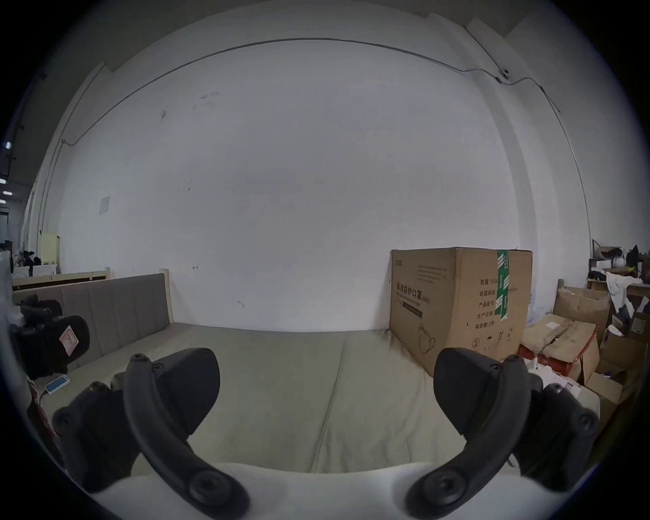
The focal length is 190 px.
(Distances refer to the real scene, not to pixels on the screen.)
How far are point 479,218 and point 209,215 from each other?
6.266 feet

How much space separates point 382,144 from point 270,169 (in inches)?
29.42

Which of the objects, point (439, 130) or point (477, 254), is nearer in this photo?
point (477, 254)

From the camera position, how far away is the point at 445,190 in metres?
1.109

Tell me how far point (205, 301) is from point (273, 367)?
28.18 inches

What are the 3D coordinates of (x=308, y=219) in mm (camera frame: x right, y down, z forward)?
(-97, -241, 1105)

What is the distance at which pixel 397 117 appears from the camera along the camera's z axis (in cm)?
108.3

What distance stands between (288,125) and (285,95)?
314 mm

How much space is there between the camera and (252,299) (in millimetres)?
1105

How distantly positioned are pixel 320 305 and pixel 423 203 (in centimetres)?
92.8

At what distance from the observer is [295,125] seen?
1076 mm

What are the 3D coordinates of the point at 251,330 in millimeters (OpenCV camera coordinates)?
(-457, 435, 1084)

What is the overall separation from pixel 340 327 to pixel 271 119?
57.76 inches

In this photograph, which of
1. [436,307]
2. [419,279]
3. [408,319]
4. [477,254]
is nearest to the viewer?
[477,254]

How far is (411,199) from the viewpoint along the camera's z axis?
1114mm

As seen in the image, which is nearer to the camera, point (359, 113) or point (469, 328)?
point (469, 328)

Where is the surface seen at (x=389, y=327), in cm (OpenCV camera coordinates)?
(40.8, 42.4, 112.3)

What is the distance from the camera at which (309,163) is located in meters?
1.091

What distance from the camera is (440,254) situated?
2.036 ft

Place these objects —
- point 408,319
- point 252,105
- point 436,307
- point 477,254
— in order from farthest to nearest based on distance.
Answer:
point 252,105, point 408,319, point 436,307, point 477,254

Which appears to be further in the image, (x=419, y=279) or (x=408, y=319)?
(x=408, y=319)

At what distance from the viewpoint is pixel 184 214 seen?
106.9cm

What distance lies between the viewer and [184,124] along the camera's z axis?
1.036 meters
